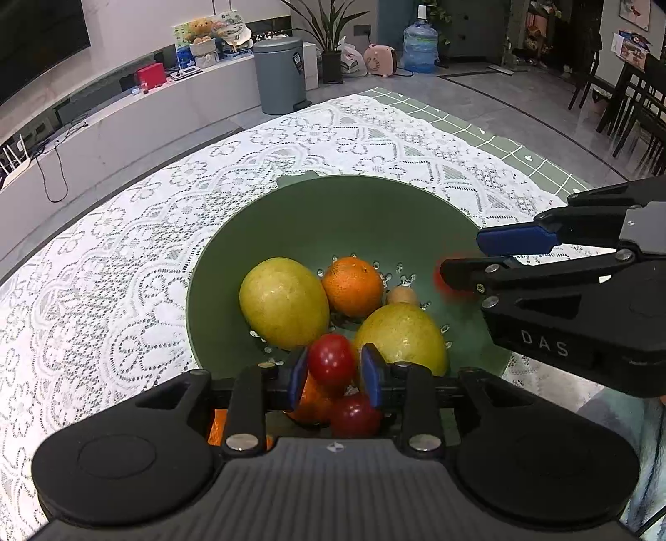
<question>I want to know how far the red tomato at (355, 414) is from the camera. In m, please. Roughly is fine.</question>
<answer>0.15 m</answer>
<question>Is the spot at (438, 70) more than 4 m from where the picture was taken?</question>
<answer>no</answer>
<question>I'm trying to figure out if the spot at (174, 214) or the green colander bowl at (374, 183) is closer to the camera. Which?</question>
<answer>the green colander bowl at (374, 183)</answer>
